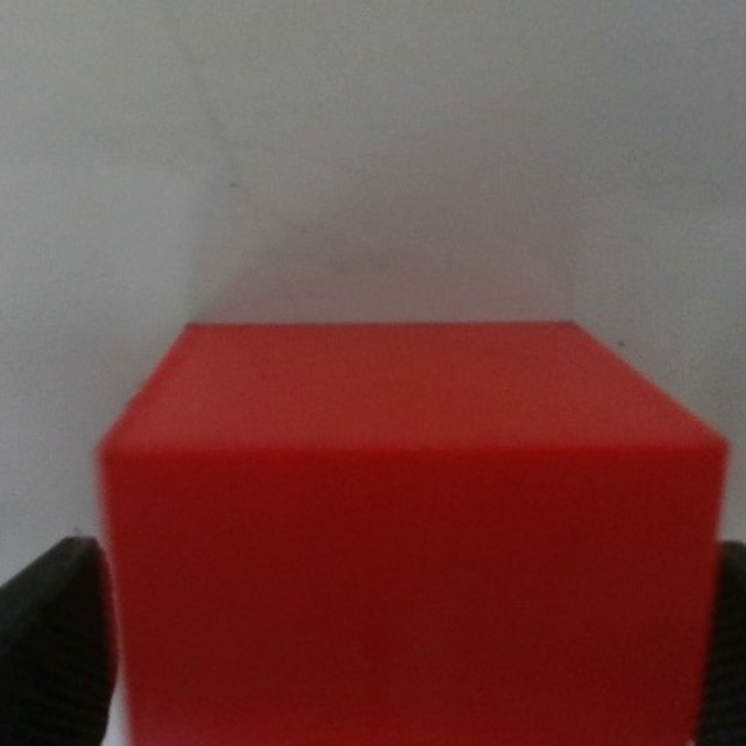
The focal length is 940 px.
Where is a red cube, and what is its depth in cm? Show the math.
Position in the image: (415, 496)
Edges: (108, 534), (713, 534)
Size in pixels = 713 - 108 = 605 px
Actual size ≈ 5.9 cm
Depth = focal length · actual size / size in pixels = 940 · 5.9 / 605 = 9.2 cm
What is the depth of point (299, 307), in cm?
12.2
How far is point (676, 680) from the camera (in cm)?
9.8
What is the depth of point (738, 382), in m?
0.13
